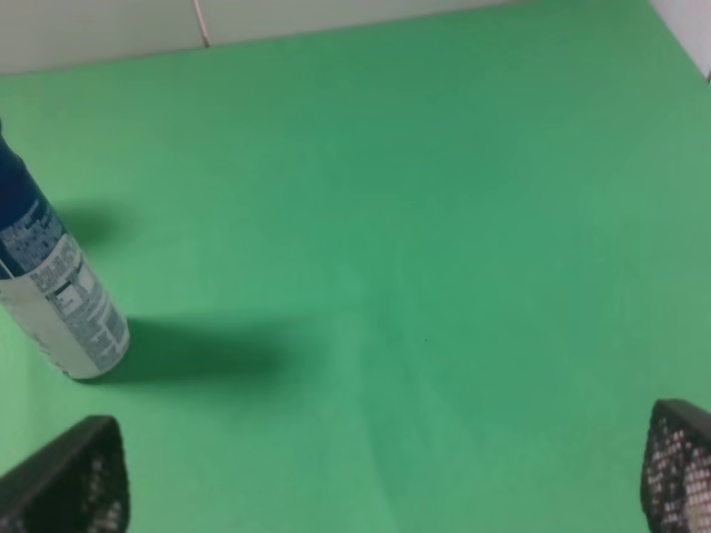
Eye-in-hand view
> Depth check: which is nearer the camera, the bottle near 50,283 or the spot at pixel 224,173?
the bottle near 50,283
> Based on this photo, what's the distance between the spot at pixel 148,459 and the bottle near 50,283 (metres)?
0.111m
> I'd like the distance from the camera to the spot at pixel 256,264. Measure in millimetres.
468mm
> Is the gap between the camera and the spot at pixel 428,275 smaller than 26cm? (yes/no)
no
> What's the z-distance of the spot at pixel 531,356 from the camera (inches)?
15.9in
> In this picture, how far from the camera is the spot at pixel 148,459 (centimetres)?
37.7cm
